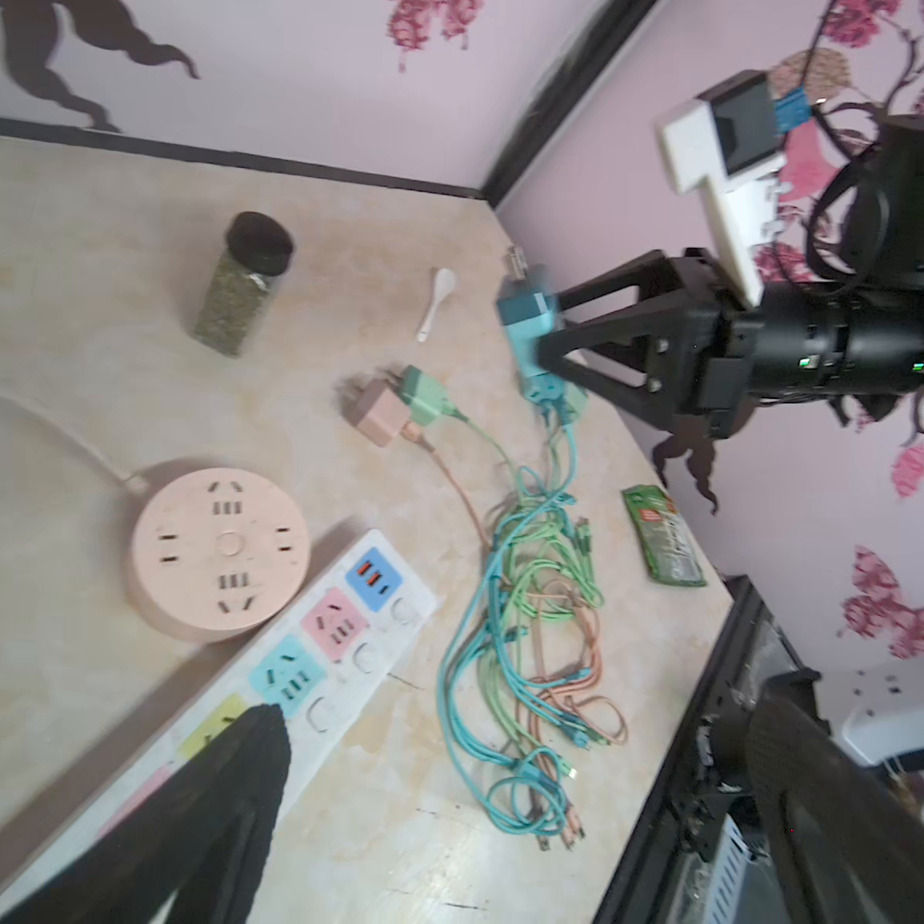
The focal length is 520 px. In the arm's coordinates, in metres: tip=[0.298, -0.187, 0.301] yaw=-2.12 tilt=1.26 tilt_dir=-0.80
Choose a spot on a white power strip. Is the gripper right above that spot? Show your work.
White power strip: pixel (313, 665)
Where the gripper would land: (170, 854)
Gap right in the image ≈ 0.042 m
Gap up in the image ≈ 0.089 m
Image right, in the arm's axes = (cos(yaw), sin(yaw)) = (cos(-2.12), sin(-2.12)) = (-0.522, -0.853)
Image up, in the arm's axes = (-sin(yaw), cos(yaw)) = (0.853, -0.522)
Move = gap right × image right + gap up × image up = 0.042 × (-0.522, -0.853) + 0.089 × (0.853, -0.522) = (0.054, -0.082) m
Target = tip + move = (0.298, -0.187) + (0.054, -0.082) = (0.352, -0.269) m
Length of the move = √(0.054² + (-0.082)²) = 0.098 m
Lined up (within 0.02 m)? 0.098 ≥ 0.02, so no
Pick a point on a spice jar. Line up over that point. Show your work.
Spice jar: pixel (252, 267)
Where the gripper would land: (170, 854)
Gap right in the image ≈ -0.082 m (measured in the arm's xy plane; from this camera angle, the point appears right of the landing spot)
Gap up in the image ≈ 0.292 m
Image right, in the arm's axes = (cos(yaw), sin(yaw)) = (cos(-2.12), sin(-2.12)) = (-0.522, -0.853)
Image up, in the arm's axes = (-sin(yaw), cos(yaw)) = (0.853, -0.522)
Move = gap right × image right + gap up × image up = -0.082 × (-0.522, -0.853) + 0.292 × (0.853, -0.522) = (0.292, -0.082) m
Target = tip + move = (0.298, -0.187) + (0.292, -0.082) = (0.590, -0.269) m
Length of the move = √(0.292² + (-0.082)²) = 0.303 m
Lined up to begin with (within 0.02 m)? 0.303 ≥ 0.02, so no
